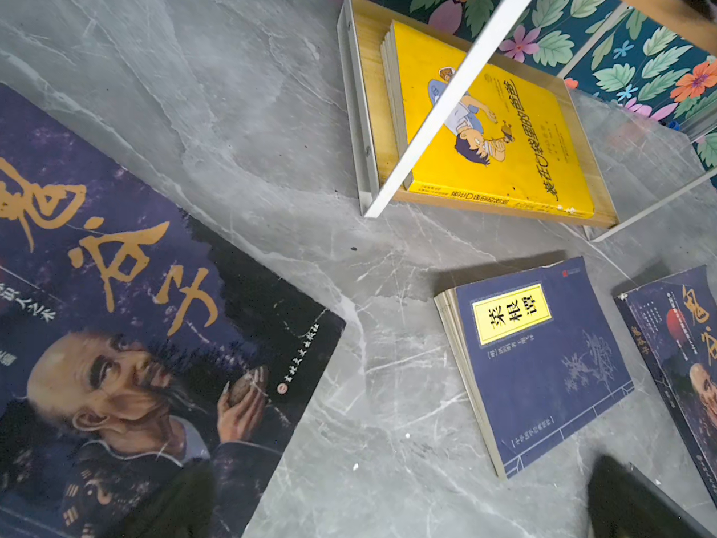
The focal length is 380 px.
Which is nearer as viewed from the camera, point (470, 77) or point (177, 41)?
point (470, 77)

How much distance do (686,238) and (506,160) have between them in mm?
400

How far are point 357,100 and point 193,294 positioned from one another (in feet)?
0.686

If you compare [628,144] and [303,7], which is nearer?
[303,7]

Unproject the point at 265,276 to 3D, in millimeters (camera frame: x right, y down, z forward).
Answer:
(-53, 4, 237)

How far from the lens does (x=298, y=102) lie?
328 mm

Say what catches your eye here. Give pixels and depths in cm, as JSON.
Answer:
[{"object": "dark old-man book", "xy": [56, 300], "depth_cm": 20.1}, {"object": "yellow book", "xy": [501, 140], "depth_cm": 33.2}]

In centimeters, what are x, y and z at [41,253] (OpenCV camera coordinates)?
(-14.9, -0.8, 20.3)

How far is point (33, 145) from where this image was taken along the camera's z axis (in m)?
0.208

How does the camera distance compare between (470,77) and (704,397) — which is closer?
(470,77)

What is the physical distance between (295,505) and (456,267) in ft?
0.661

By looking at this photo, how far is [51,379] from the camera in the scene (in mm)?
192

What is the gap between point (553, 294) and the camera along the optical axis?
0.336m

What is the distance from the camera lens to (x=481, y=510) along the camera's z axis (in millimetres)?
254

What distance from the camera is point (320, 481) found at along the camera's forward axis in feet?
0.748

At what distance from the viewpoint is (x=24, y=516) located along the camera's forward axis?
6.88 inches

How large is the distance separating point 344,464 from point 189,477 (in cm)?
16.8

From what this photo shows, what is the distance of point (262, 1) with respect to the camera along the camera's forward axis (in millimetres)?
356
